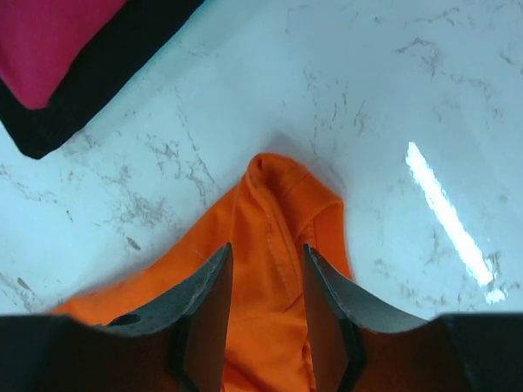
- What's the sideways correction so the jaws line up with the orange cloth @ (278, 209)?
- Seen from the wrist camera, the orange cloth is offset from the fingertips by 0.6 cm to the right.
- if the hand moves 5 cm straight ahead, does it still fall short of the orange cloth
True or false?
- false
